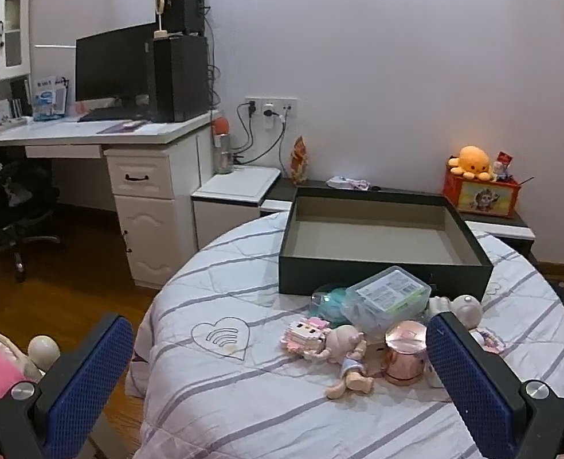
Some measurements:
Where along the depth axis is the round table seen at (262,455), counting from the camera?
1) 16 cm
2) 7 cm
3) 10 cm
4) 25 cm

4

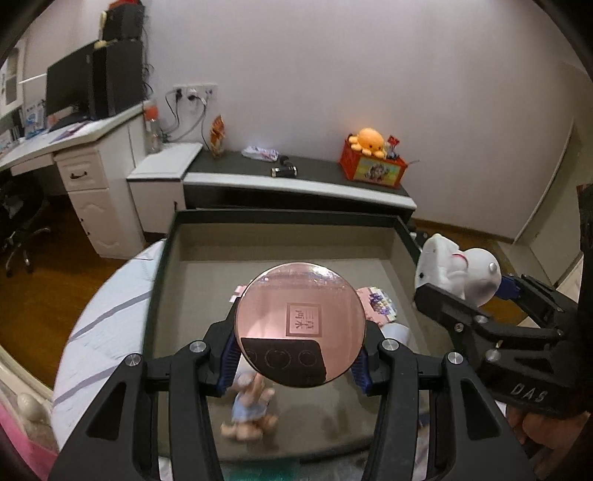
Where along the depth axis is the striped bed seen at (108,296), counting from the camera?
1) 12 cm
2) 19 cm

2

